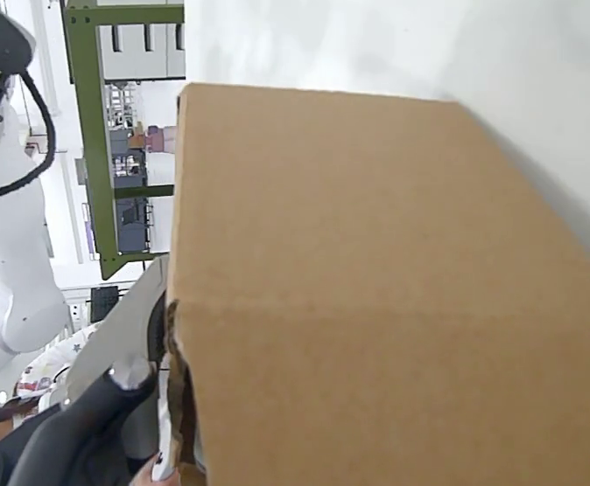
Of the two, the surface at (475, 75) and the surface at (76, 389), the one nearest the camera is the surface at (76, 389).
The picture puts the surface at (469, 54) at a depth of 133mm.
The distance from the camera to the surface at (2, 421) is 783mm.
